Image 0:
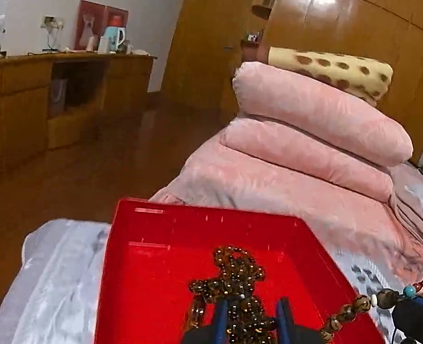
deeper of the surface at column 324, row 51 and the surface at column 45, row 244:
the surface at column 324, row 51
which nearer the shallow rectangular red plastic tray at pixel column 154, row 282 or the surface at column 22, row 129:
the shallow rectangular red plastic tray at pixel column 154, row 282
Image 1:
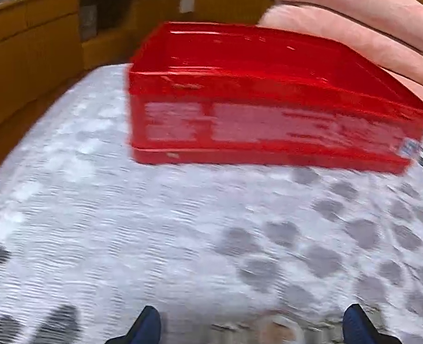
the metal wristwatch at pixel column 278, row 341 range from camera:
0.10 m
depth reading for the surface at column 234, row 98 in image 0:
3.71 m
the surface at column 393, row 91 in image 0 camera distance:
2.77 m
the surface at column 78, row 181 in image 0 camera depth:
1.43 m
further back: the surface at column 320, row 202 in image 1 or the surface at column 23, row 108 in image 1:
the surface at column 23, row 108 in image 1
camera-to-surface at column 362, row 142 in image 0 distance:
0.83 m
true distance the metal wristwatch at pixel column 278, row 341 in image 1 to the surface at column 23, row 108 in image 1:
1.67 m
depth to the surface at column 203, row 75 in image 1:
0.17 m
